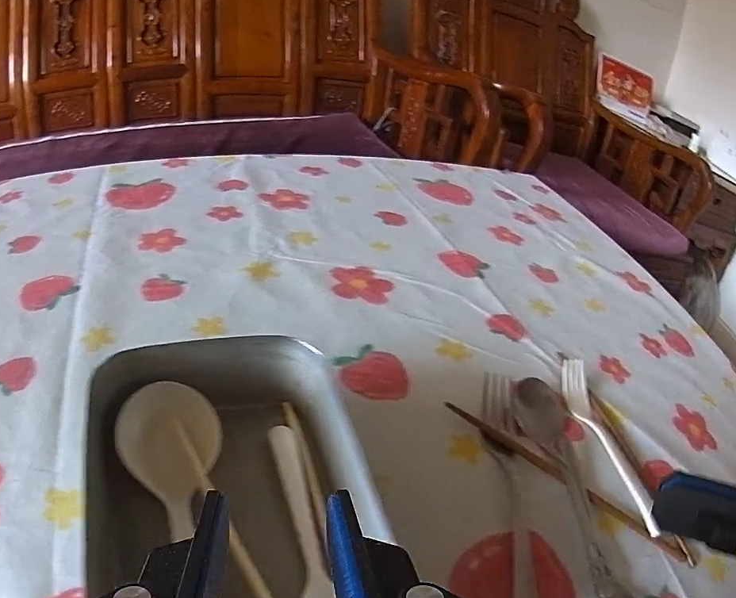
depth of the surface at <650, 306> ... 52.6 centimeters
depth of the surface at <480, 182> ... 70.9 centimeters
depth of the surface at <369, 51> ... 121.4 centimeters
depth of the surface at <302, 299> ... 38.2 centimeters
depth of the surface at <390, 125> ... 116.2 centimeters
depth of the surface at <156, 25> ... 100.4 centimeters
